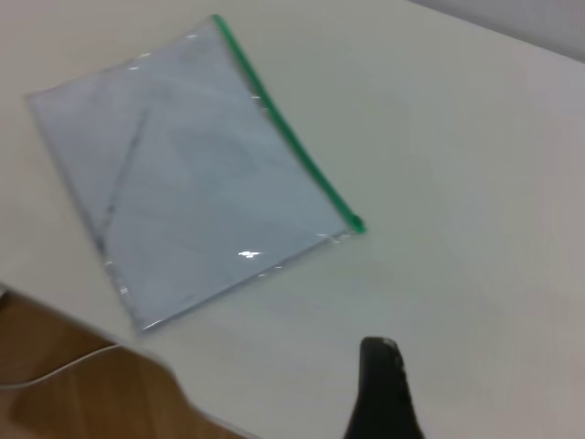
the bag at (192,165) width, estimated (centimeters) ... 23.3
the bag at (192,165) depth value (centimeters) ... 57.0
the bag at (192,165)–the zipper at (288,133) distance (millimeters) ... 110
